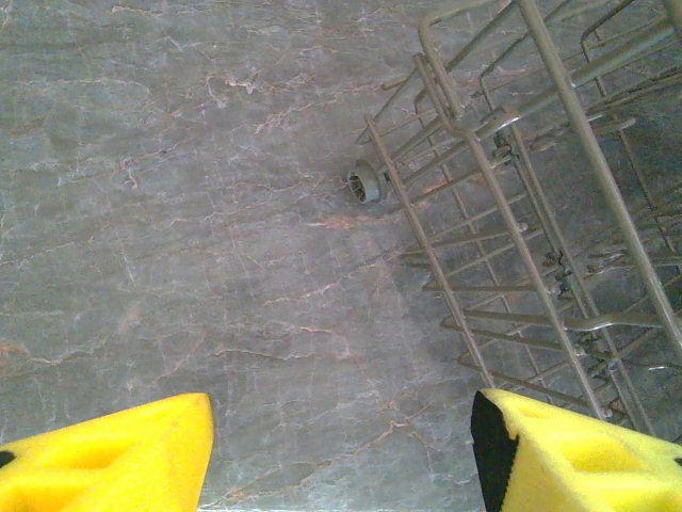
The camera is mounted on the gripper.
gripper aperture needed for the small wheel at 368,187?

3.2 cm.

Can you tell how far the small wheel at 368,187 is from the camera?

29.9 cm.

